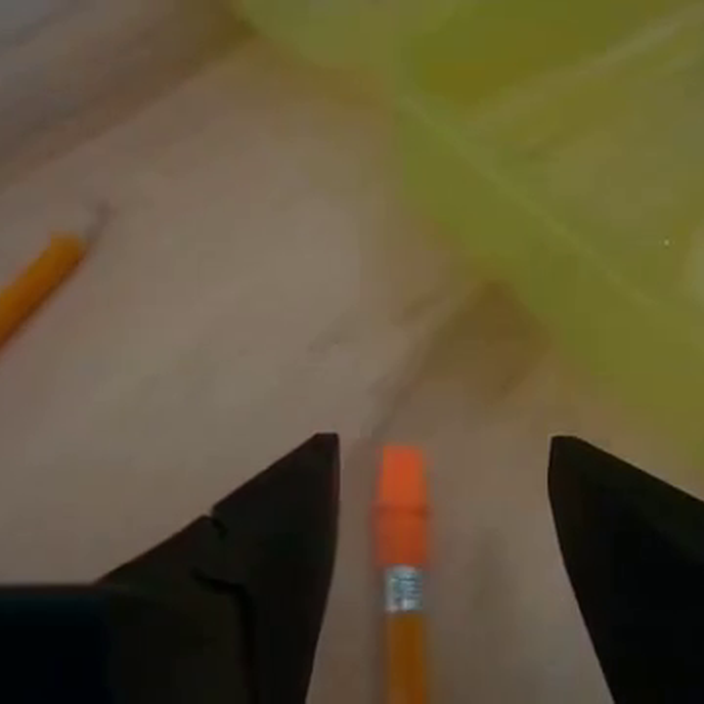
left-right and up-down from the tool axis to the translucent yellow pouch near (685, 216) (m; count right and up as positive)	(0.072, 0.032)
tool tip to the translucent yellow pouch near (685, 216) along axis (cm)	8.6
